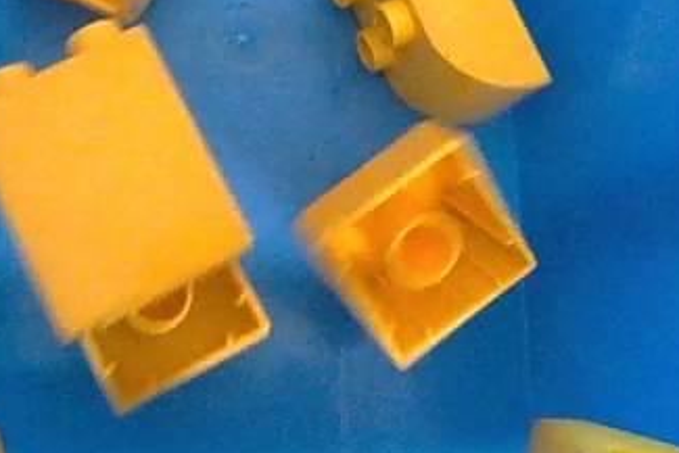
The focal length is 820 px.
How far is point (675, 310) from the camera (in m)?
0.131
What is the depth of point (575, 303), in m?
0.162
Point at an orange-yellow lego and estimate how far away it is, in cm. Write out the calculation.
Location: (130, 232)
Opposite edges: (23, 259), (213, 164)
Apparent size = √((213 − 23)² + (259 − 164)²) = 212 px
Real size ≈ 3.1 cm
Distance from the camera = focal length × real size / apparent size = 820 × 3.1 / 212 = 12.0 cm
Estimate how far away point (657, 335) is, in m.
0.136
